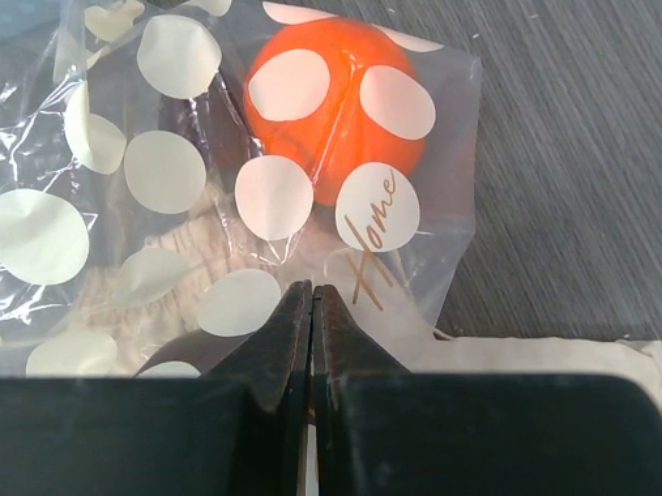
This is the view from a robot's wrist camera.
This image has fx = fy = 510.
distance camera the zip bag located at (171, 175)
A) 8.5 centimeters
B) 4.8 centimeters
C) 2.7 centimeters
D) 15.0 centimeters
D)
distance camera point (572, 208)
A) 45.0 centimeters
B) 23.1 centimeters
B)
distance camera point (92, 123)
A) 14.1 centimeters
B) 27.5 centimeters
A)
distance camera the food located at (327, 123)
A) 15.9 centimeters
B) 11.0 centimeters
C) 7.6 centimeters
A)
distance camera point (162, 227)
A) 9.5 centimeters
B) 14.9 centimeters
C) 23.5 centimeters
B)
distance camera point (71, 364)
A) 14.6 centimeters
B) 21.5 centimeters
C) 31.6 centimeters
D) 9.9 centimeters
A)
